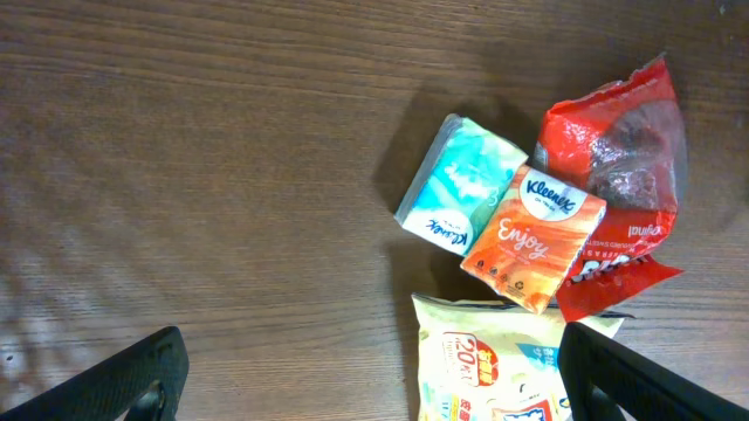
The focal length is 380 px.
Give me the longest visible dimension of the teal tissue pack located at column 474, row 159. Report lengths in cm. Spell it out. Seven centimetres.
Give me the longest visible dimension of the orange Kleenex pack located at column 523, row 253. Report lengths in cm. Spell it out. Seven centimetres.
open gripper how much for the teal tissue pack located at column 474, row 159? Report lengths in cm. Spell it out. Five centimetres.
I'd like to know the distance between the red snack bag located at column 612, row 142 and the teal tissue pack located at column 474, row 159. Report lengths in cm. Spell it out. Eight centimetres.
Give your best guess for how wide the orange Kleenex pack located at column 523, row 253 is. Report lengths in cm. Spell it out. Five centimetres.
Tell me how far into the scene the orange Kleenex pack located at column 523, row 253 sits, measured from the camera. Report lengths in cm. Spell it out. Twenty-two centimetres.
